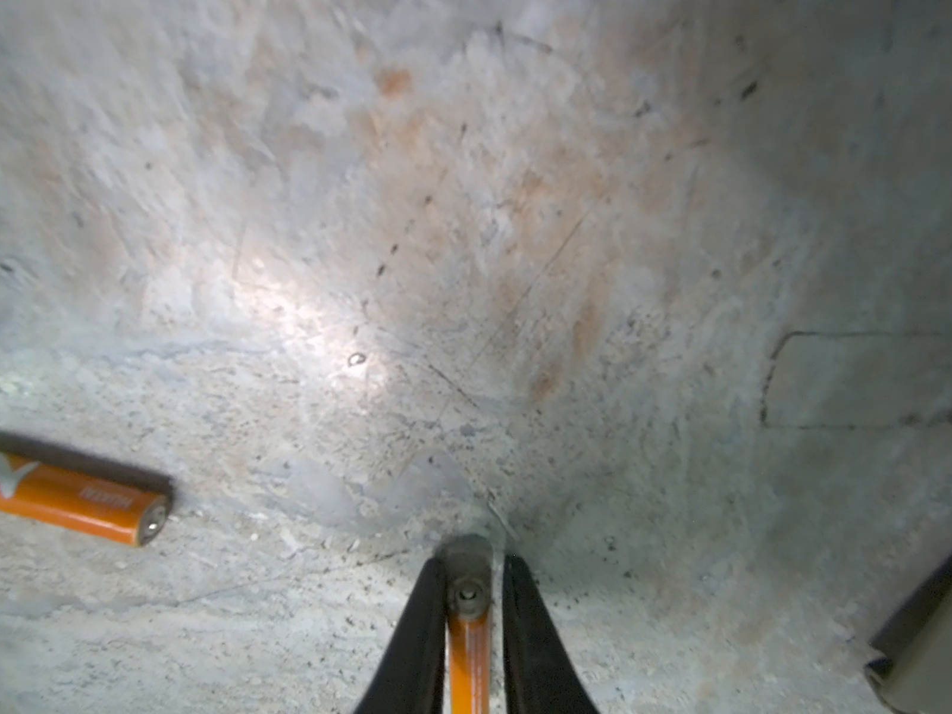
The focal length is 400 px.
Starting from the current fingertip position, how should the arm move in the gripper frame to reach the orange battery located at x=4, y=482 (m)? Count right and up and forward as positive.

(-0.095, +0.028, +0.002)

